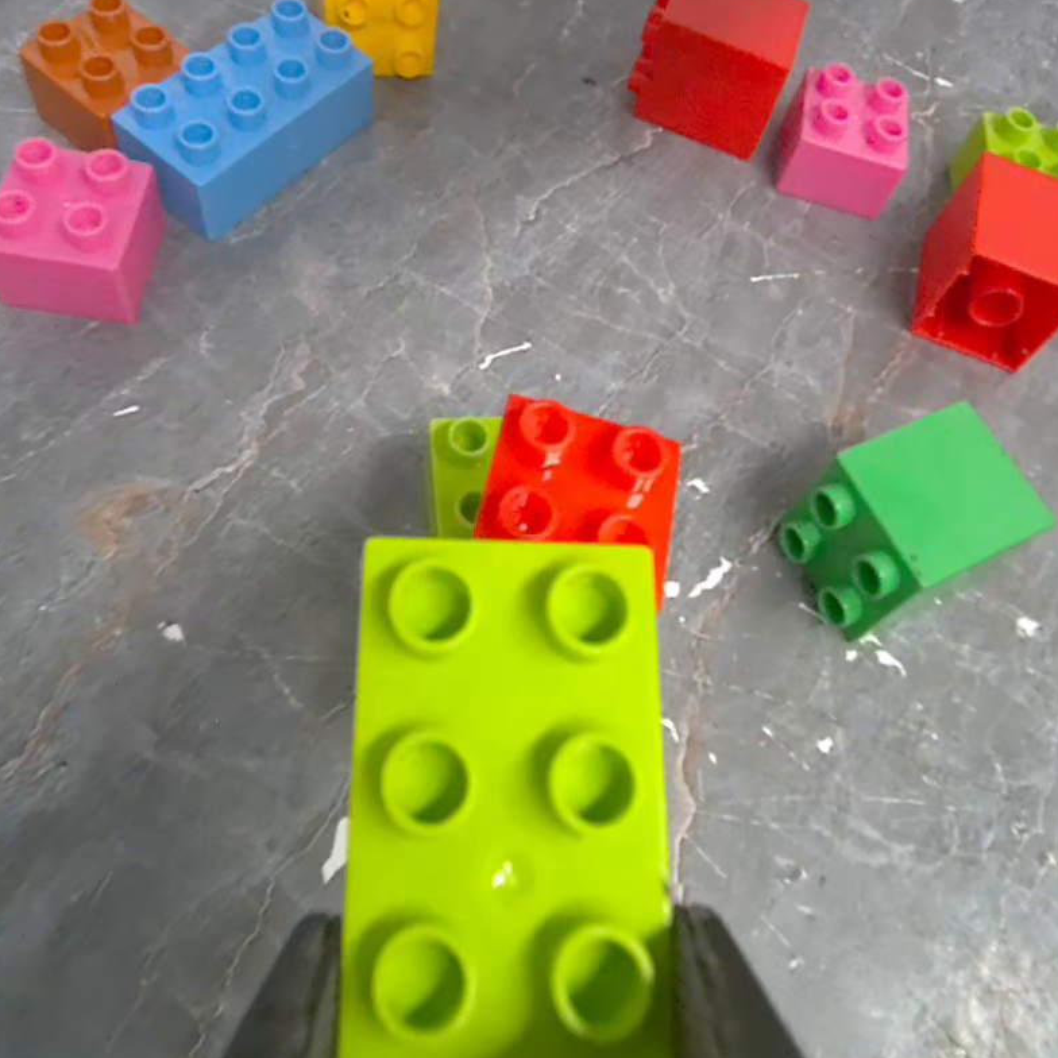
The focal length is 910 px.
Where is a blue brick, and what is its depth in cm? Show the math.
Position in the image: (265, 101)
Edge pixels: (157, 180), (347, 35)
Size in the image = sqrt((347 - 157)^2 + (180 - 35)^2) = 239 px
Actual size ≈ 6.5 cm
Distance from the camera = focal length * actual size / size in the image = 910 * 6.5 / 239 = 24.7 cm
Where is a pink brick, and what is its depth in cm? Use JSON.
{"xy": [68, 242], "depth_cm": 20.6}
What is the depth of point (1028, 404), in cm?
25.2
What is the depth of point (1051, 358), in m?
0.261
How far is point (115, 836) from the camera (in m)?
0.170
